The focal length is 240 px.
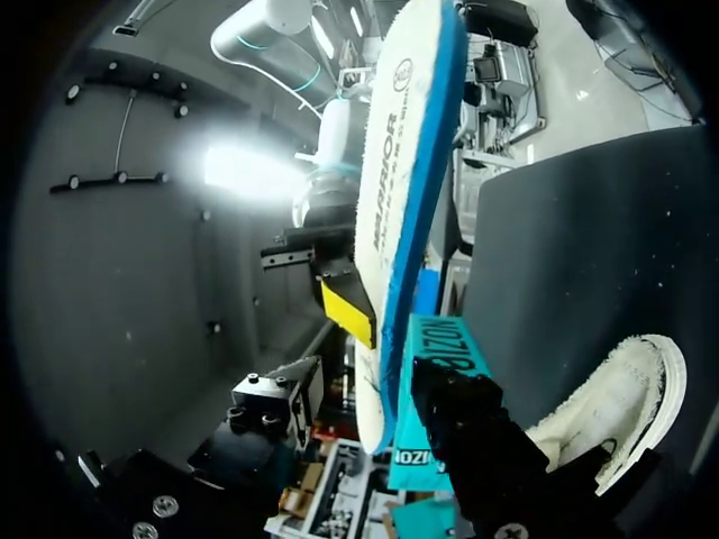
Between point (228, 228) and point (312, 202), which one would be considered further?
point (228, 228)

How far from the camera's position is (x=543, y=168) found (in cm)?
24.4

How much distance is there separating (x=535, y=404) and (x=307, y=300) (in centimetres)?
548.6

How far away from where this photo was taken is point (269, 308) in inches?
153.50

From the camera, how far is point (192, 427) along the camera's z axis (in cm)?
193.2

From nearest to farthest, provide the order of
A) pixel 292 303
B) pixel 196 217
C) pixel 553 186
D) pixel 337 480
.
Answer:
pixel 553 186 < pixel 337 480 < pixel 196 217 < pixel 292 303

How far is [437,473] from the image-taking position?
328 mm

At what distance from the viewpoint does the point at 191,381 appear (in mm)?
2086

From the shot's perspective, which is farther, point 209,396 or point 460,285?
point 209,396

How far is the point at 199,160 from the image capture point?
1.833m

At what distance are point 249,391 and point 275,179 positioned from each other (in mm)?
2555

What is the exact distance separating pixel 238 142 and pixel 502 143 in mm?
2883

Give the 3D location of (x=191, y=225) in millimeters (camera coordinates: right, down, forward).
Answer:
(-1907, -562, 2014)

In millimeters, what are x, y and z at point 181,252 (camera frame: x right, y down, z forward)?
(-1970, -263, 1940)

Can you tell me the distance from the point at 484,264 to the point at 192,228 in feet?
8.903

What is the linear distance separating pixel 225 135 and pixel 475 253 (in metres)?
2.838

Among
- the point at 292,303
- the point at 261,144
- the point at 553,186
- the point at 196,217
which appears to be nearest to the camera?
the point at 553,186

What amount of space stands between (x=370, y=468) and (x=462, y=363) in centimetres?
216.1

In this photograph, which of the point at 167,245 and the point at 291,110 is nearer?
the point at 167,245

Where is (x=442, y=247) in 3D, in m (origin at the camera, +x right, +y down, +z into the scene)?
(0.414, -0.162, 1.268)

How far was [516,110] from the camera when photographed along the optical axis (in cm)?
124.6

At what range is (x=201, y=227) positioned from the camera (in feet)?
7.112

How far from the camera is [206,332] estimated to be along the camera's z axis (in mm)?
2399
